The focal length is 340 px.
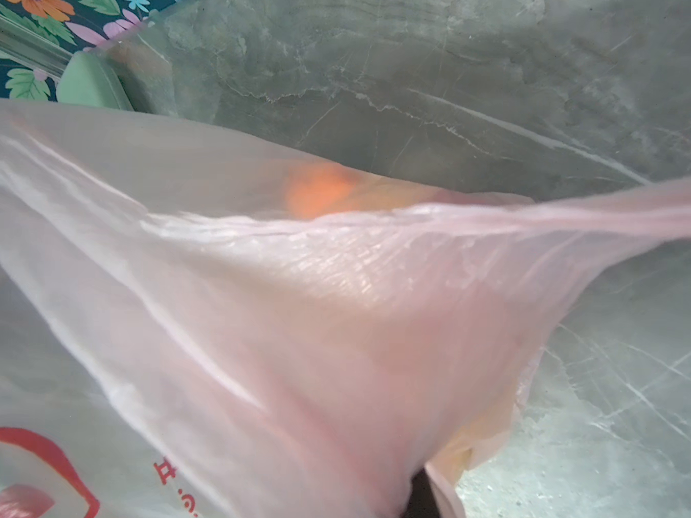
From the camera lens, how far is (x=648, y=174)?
17.9 cm

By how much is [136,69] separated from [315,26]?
0.288m

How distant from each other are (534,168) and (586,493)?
18.7cm

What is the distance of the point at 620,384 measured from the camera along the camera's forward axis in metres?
0.175

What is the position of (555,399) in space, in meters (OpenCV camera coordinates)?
(0.128, 0.080, 0.192)

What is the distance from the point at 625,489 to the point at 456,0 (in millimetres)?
327

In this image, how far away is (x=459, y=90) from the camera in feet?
0.817

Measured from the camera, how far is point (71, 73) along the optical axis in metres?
0.477

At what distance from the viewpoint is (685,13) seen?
178 mm

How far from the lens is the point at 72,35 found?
0.586 m

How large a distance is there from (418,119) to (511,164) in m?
0.081

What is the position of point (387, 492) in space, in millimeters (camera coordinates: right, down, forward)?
(10, 52, 81)

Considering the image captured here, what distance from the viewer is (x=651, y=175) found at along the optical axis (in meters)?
0.178

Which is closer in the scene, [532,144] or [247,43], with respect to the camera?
[532,144]

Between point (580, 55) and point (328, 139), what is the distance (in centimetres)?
19.7

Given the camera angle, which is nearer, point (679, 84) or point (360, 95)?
point (679, 84)

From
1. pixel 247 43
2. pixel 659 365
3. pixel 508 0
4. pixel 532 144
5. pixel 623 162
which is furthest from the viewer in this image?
pixel 247 43

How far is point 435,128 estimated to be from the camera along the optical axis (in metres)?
0.256

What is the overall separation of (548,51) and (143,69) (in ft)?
1.575

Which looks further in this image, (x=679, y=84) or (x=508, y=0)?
(x=508, y=0)

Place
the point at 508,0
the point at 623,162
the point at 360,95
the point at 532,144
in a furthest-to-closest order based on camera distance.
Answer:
the point at 360,95
the point at 508,0
the point at 532,144
the point at 623,162

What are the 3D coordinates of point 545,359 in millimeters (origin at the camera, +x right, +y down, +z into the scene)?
(124, 58, 197)

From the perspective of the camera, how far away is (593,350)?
184 millimetres
